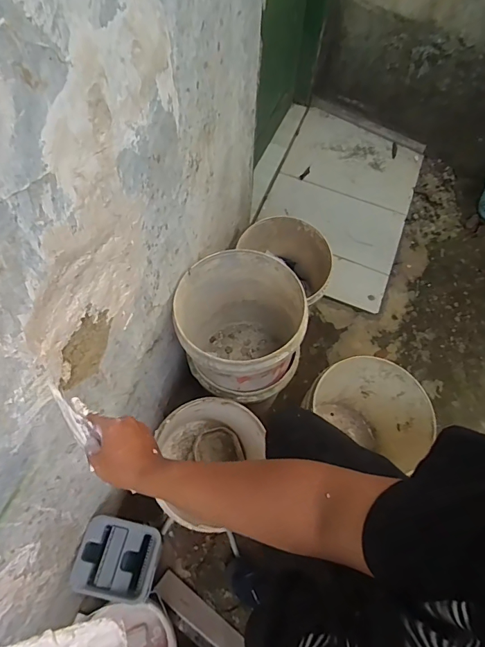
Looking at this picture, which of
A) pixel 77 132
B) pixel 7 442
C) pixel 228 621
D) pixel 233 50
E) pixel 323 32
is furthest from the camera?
pixel 323 32

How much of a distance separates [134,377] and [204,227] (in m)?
0.41

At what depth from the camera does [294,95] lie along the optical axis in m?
2.08

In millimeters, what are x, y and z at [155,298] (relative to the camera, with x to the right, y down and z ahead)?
(-189, -55, 910)

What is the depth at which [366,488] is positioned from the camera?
357 millimetres

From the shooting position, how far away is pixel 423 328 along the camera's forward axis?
5.701ft

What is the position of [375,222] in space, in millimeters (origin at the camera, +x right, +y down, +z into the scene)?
(602, -455, 1884)

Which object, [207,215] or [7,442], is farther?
[207,215]

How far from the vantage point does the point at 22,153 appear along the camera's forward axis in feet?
1.34

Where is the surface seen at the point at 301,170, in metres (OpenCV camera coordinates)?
(0.285, -0.735, 2.007)

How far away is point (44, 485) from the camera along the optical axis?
2.360 feet

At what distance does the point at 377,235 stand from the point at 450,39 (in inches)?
32.10

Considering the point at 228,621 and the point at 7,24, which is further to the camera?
the point at 228,621

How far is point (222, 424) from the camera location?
4.723 ft

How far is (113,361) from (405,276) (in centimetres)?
143.9

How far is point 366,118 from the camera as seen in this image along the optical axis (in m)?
2.20

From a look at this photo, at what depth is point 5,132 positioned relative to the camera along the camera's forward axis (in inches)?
14.92

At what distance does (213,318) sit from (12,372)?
83.9cm

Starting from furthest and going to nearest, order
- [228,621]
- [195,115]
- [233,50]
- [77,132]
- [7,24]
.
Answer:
[228,621]
[233,50]
[195,115]
[77,132]
[7,24]

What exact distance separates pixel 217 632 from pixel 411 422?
0.80 m

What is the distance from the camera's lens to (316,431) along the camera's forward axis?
785 millimetres

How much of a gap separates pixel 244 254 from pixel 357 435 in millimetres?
771

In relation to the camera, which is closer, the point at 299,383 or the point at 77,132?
the point at 77,132
